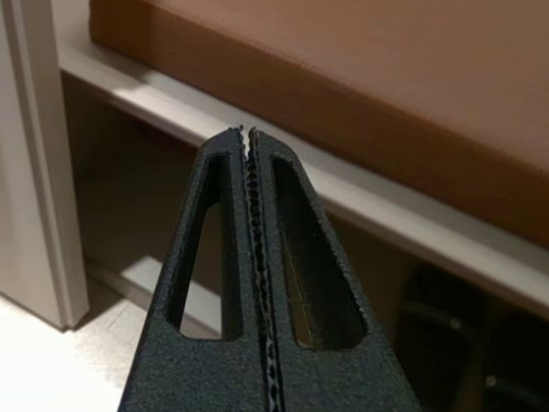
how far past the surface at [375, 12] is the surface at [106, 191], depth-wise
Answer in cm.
36.8

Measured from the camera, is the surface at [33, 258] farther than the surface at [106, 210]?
no

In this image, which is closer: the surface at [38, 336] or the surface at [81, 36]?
surface at [81, 36]

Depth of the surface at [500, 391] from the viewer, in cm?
85.3

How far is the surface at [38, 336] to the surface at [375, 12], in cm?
64.7

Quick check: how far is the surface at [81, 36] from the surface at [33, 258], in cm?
29.5

